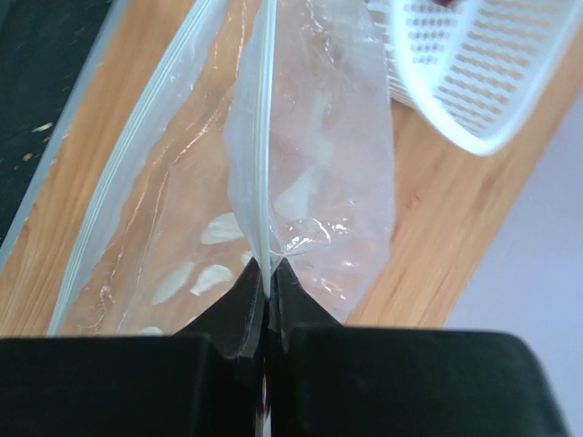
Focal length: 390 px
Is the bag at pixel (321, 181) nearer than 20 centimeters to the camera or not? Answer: No
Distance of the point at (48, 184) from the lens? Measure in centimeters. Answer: 19.6 centimeters
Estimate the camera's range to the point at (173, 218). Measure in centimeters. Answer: 24.5 centimeters
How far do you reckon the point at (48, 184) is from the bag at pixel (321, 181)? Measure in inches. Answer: 7.7 inches
